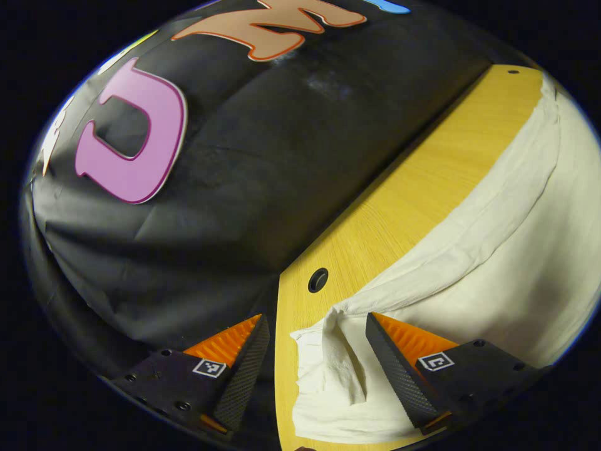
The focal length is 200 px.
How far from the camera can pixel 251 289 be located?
0.455m

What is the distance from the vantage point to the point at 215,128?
0.253 m

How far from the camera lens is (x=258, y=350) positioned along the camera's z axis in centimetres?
10.6

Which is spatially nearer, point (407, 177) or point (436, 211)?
point (436, 211)

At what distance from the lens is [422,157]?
30.6cm

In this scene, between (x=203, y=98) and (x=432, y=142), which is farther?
(x=432, y=142)

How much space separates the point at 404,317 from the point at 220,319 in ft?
1.489

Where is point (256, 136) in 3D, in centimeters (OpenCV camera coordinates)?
(-7.0, -15.5, 27.5)

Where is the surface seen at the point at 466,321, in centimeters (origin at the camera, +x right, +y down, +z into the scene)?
(13.2, 8.8, 10.1)

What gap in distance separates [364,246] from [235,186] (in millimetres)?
238

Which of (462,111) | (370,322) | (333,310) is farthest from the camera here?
(462,111)

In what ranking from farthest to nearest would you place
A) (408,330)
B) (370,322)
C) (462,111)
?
(462,111) → (370,322) → (408,330)

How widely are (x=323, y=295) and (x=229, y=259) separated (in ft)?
0.727

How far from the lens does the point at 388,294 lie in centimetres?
17.0

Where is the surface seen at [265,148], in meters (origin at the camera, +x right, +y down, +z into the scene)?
(-0.057, -0.136, 0.291)

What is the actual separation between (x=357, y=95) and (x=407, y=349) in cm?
37.6

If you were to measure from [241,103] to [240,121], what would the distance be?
0.033 meters

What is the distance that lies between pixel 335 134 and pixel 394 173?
148 millimetres

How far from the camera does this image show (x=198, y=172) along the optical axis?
0.287 meters

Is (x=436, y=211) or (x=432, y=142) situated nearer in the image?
(x=436, y=211)

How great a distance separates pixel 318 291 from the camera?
0.321 meters

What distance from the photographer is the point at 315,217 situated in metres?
0.398

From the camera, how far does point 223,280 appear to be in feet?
1.386
